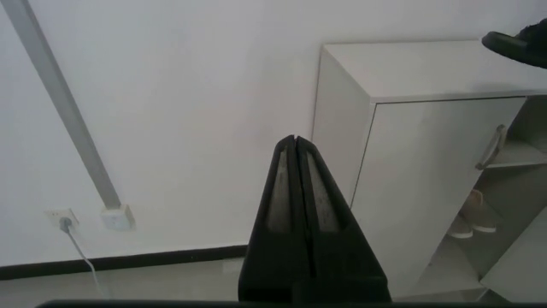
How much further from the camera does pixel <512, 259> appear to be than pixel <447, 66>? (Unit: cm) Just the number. 26.6
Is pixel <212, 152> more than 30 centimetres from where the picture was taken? yes
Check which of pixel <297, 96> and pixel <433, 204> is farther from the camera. pixel <297, 96>
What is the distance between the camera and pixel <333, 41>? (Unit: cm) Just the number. 58.8
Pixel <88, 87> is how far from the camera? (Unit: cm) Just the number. 58.4
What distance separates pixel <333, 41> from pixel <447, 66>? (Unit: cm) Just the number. 23.0
